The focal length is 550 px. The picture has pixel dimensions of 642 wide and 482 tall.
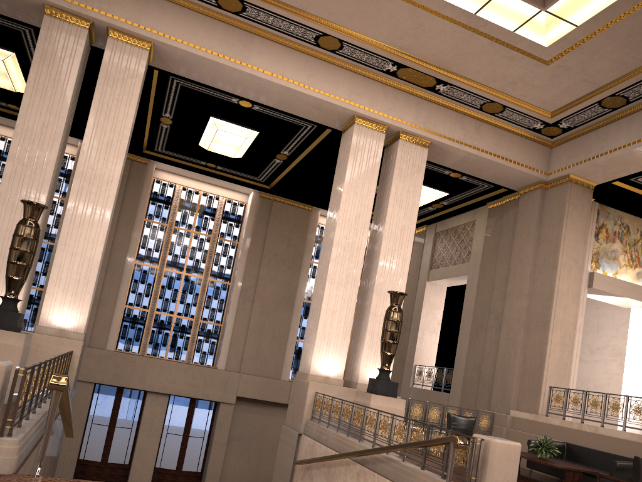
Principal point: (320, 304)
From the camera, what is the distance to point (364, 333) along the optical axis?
11.1 metres

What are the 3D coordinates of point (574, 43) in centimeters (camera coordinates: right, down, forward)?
(427, -438, 929)

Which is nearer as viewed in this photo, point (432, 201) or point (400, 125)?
point (400, 125)

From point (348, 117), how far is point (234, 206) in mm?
7244

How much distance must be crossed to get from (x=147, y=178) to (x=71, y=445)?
7.80 meters

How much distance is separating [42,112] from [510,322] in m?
10.3

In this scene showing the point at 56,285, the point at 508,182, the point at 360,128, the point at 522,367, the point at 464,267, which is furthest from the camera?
the point at 464,267

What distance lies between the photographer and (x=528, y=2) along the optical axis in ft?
28.0

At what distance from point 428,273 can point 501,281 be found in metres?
3.72

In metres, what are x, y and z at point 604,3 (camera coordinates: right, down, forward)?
(4.25, -4.51, 8.28)

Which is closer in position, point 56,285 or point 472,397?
point 56,285

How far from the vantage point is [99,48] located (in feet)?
33.9

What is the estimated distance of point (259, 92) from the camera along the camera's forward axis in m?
10.9

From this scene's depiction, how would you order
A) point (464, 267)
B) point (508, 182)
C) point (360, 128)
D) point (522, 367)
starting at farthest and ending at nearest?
1. point (464, 267)
2. point (508, 182)
3. point (522, 367)
4. point (360, 128)

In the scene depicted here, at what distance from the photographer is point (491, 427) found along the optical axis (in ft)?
39.5

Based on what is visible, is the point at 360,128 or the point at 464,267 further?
the point at 464,267

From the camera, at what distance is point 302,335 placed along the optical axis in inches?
719

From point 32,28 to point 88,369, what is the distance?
8424 mm

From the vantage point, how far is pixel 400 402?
941cm

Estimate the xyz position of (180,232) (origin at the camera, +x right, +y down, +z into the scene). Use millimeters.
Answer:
(-4349, -2221, 17065)

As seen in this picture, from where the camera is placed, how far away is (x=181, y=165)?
16351mm

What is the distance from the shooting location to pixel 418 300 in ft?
56.6

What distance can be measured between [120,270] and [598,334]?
48.2 ft
